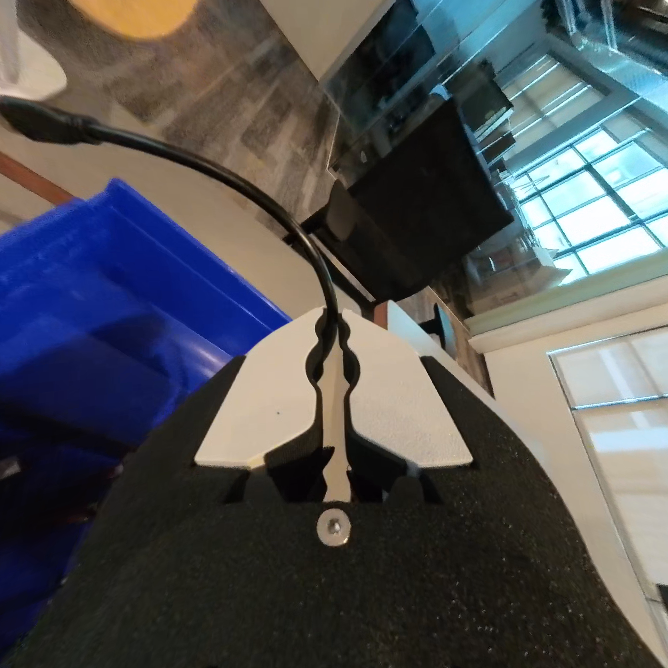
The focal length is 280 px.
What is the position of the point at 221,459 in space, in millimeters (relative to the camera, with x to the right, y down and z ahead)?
(-25, 28, 63)

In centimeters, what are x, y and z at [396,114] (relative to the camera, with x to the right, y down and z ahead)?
(59.6, -208.9, 267.3)

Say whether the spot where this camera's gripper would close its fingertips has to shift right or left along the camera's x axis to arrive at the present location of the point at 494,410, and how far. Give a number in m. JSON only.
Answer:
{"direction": "right", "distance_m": 0.499}

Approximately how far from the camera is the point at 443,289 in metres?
3.590

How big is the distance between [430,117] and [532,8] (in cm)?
502.0

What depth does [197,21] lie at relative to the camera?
1.708 meters

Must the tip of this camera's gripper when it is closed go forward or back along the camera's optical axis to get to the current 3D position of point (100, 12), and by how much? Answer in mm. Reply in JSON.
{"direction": "forward", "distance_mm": 31}

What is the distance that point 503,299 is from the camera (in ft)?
11.776

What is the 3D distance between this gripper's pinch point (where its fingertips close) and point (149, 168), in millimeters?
350

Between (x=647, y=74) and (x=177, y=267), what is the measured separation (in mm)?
5802

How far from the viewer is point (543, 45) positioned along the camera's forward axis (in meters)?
4.143

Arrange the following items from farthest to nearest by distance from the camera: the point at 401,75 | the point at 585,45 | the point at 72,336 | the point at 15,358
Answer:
the point at 585,45 → the point at 401,75 → the point at 72,336 → the point at 15,358

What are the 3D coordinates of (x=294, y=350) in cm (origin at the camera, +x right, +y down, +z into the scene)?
(-1.4, 0.6, 9.7)

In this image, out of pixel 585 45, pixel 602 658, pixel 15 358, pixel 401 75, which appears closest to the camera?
pixel 602 658

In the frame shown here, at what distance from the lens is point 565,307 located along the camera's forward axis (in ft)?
10.502

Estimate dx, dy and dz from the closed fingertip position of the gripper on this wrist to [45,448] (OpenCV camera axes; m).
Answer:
(-0.203, 0.091, 0.054)

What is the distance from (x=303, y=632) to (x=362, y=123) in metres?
4.161

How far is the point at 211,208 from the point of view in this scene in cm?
38.7

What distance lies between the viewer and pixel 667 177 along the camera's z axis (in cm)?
336.1

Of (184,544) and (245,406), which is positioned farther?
(245,406)

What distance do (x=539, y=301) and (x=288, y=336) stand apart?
4.139 m

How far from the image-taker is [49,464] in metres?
0.196

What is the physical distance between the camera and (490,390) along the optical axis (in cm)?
359.9

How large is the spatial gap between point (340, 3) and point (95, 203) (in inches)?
141.33

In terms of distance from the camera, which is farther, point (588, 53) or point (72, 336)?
point (588, 53)

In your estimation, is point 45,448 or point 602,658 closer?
point 602,658

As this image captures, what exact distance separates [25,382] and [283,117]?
2515mm
